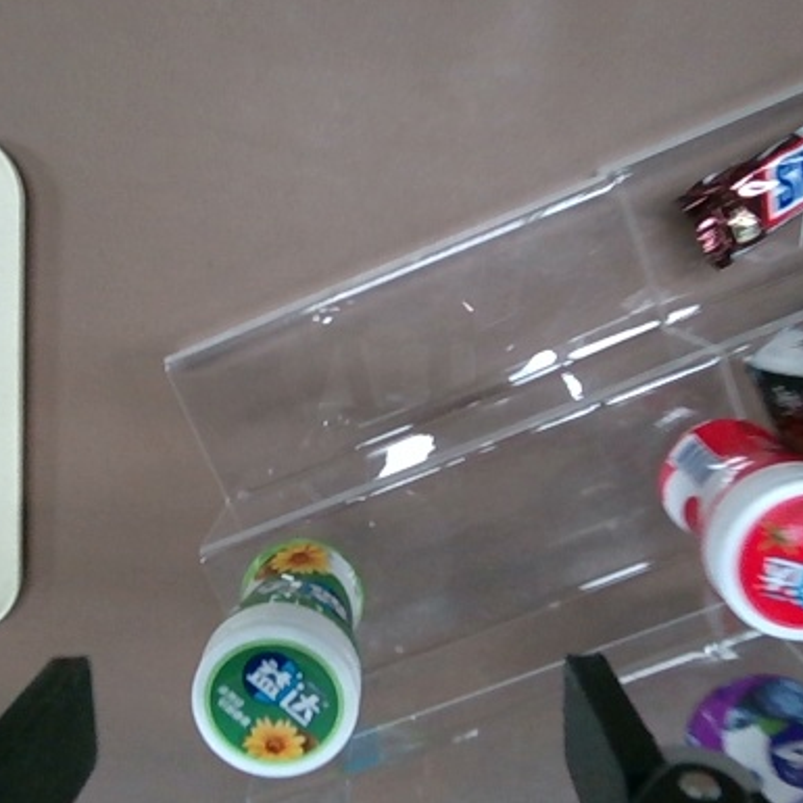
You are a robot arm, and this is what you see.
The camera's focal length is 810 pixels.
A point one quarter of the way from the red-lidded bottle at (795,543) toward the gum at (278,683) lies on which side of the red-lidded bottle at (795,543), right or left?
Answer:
left
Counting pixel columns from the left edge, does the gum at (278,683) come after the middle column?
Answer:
no
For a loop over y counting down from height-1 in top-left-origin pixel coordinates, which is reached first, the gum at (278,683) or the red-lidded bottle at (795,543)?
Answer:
the gum
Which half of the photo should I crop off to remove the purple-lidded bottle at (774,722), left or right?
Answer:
right
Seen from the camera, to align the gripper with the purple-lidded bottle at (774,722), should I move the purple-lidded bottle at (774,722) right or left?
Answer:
left
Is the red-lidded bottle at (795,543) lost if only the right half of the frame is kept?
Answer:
no
